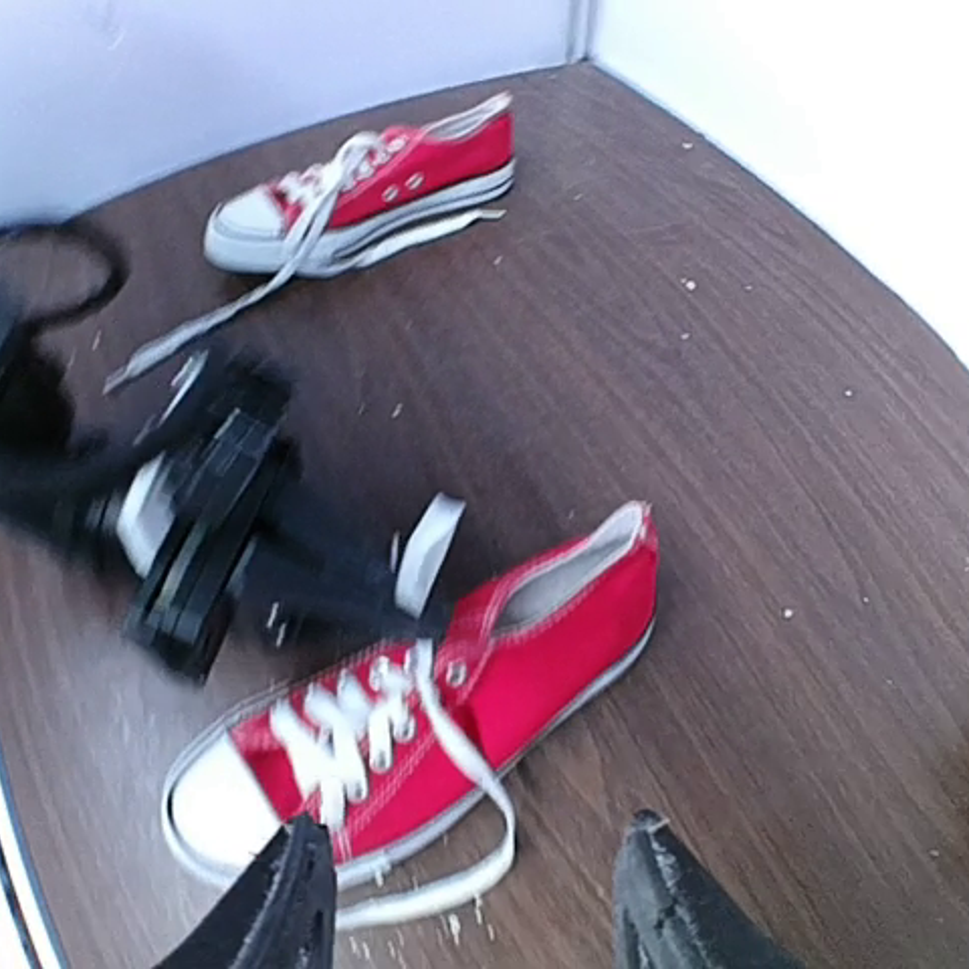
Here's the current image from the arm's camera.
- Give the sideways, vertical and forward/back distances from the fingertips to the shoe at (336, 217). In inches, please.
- Left: 3.5 inches, up: 2.9 inches, forward: 16.7 inches
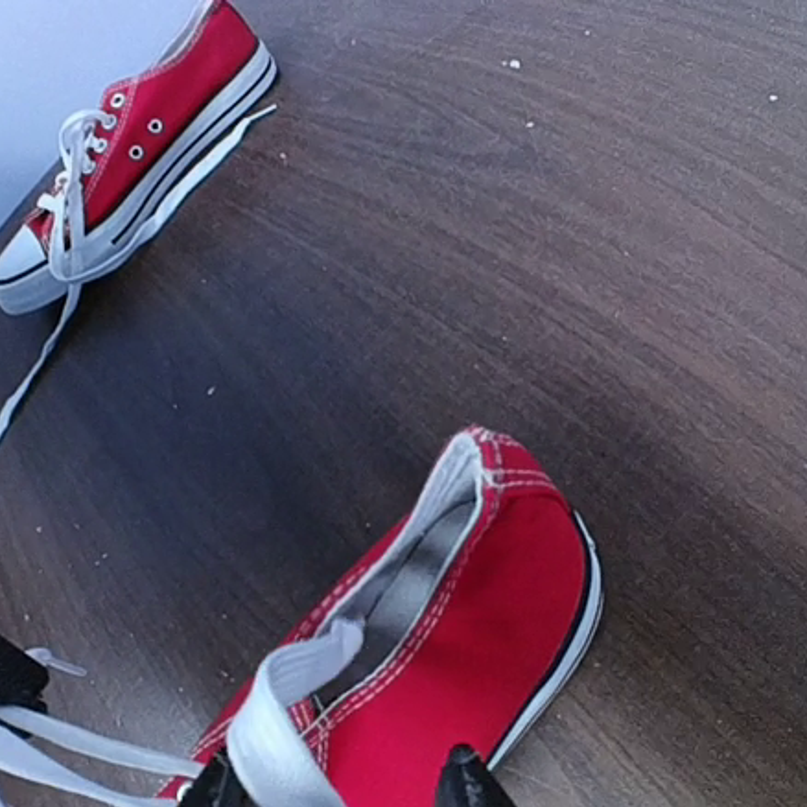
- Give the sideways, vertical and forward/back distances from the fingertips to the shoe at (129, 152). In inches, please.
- Left: 5.0 inches, up: 4.3 inches, forward: 12.6 inches
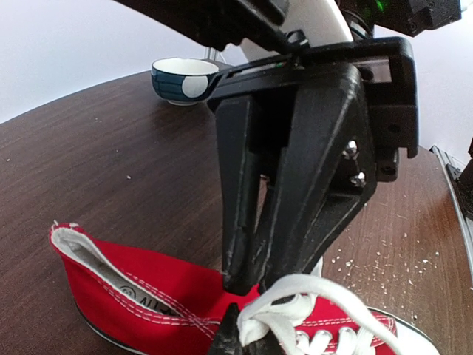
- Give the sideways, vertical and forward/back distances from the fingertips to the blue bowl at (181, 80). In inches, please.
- Left: 3.7 inches, up: 3.4 inches, forward: 11.9 inches
